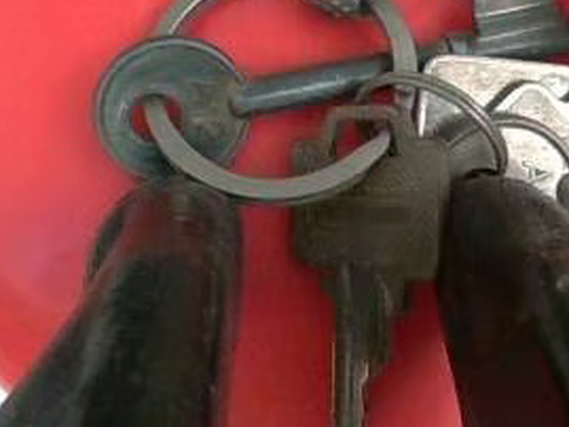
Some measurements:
> I need the depth offset of the keys at x=472, y=119 relative to pixel x=223, y=332, please. (in centimeters)
The depth of the keys at x=472, y=119 exceeds that of pixel x=223, y=332 by 3.3 cm.
> How far from the camera would you say pixel x=125, y=208 is (centimeters)?
The scene depth at pixel x=125, y=208 is 9.0 cm.
> For this photo, is pixel x=443, y=22 or pixel x=476, y=244 closer to the camera?
Of pixel x=443, y=22 and pixel x=476, y=244, the camera is closer to pixel x=476, y=244.
